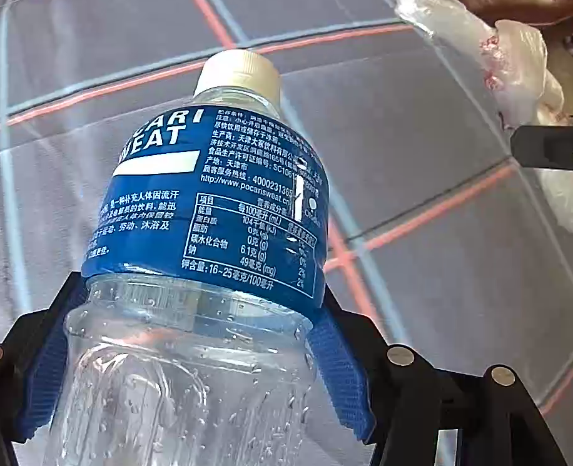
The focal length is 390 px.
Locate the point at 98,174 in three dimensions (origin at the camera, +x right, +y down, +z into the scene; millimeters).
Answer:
(-100, -31, 187)

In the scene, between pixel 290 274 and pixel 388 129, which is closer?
pixel 290 274

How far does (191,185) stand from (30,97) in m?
0.19

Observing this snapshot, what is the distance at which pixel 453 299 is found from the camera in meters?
0.21

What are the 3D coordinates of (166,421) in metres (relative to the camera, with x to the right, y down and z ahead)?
(-0.024, 0.044, 0.077)

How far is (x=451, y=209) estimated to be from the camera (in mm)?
229

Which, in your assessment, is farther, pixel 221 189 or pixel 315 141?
pixel 315 141

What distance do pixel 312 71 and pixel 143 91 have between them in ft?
0.38

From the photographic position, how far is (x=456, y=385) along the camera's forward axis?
0.08m

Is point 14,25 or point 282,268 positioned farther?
point 14,25

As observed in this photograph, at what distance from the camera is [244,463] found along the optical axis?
0.269 feet

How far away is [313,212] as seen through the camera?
9.9 cm

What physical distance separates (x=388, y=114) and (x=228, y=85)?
160 mm

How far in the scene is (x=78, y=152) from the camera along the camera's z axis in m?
0.19

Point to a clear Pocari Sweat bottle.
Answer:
(203, 227)

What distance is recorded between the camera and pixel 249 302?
8.0cm

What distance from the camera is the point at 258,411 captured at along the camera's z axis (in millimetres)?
86

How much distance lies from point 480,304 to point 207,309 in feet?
0.63
